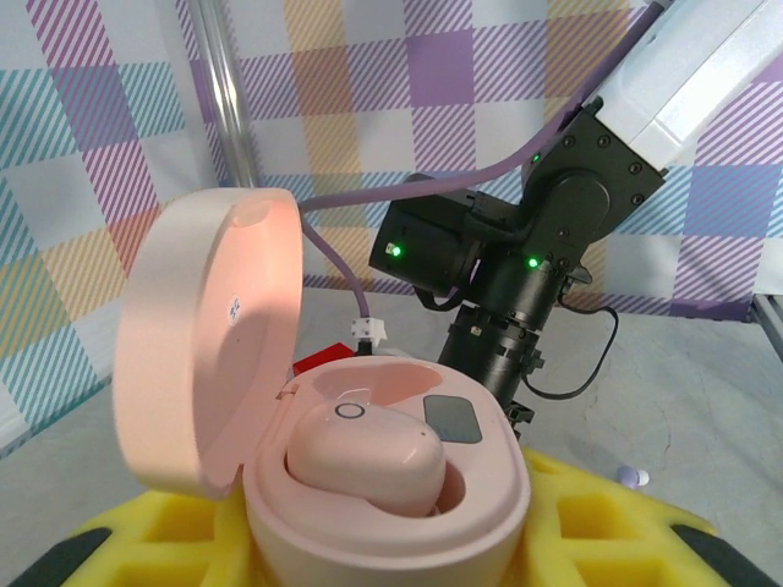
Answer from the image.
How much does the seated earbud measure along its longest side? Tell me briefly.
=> Probably 2.1 cm.
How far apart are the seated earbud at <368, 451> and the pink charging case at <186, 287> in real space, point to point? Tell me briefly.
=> ~2.9 cm
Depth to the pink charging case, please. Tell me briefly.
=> That's 4.7 cm.
